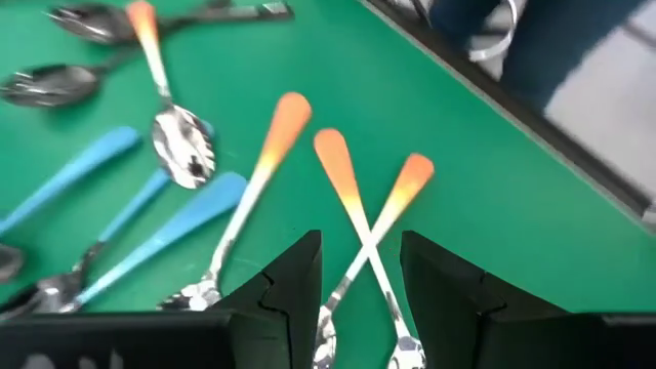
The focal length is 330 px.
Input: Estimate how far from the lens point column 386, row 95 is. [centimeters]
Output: approximately 24.1 cm
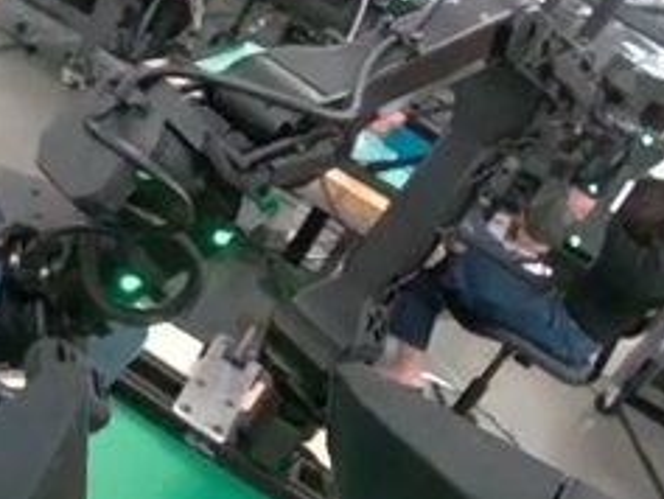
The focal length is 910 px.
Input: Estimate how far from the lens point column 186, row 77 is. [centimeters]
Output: approximately 44.9 cm
